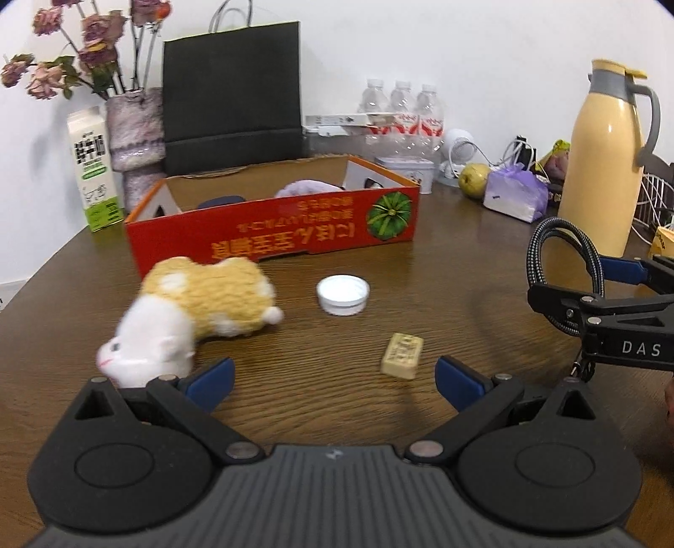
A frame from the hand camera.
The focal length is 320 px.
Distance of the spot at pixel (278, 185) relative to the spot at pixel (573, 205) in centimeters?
48.6 cm.
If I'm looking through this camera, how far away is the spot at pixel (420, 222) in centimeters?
43.6 cm.
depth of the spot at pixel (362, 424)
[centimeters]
16.6 cm.
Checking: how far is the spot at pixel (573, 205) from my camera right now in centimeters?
37.4 cm.
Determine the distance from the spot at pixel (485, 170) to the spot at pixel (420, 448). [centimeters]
58.5 cm.
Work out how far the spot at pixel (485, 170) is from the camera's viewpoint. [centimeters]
52.1 cm.
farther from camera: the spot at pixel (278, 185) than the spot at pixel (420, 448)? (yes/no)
Yes.
